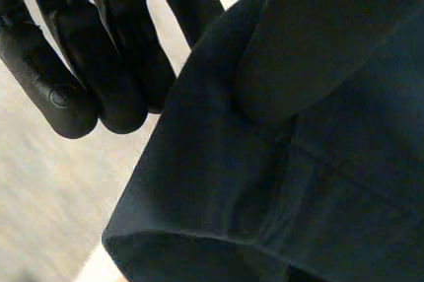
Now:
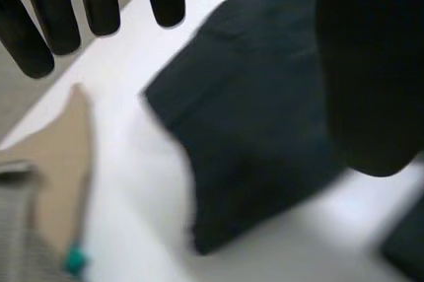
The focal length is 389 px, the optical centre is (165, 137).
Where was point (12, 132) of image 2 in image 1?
[85, 275]
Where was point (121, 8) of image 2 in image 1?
hidden
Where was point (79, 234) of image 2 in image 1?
out of view
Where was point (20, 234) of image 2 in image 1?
out of view
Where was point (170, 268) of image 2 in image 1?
out of view
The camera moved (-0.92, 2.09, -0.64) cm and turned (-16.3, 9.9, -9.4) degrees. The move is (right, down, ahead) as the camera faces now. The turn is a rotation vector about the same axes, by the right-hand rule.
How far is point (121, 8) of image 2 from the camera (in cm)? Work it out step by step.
In image 1: hidden, so can't triangulate
Depth by eye ≈ 67.3 cm
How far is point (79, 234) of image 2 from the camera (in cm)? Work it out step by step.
In image 1: out of view, so can't triangulate
Depth by eye ≈ 36.5 cm
